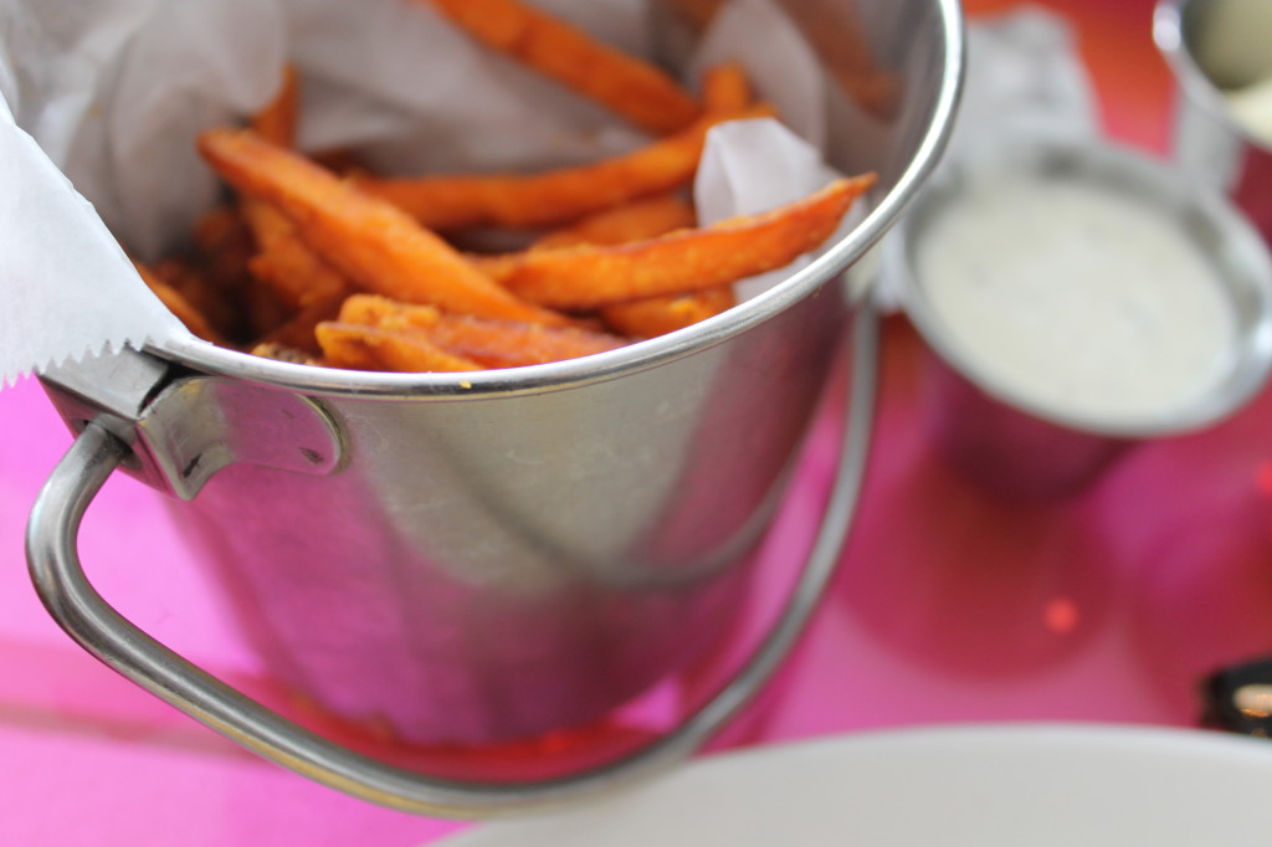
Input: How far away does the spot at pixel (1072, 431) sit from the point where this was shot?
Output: 22.8 cm
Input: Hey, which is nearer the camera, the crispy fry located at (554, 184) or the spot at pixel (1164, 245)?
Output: The crispy fry located at (554, 184)
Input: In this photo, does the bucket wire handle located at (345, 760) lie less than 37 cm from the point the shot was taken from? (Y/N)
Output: Y
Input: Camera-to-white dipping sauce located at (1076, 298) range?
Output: 25.4 cm
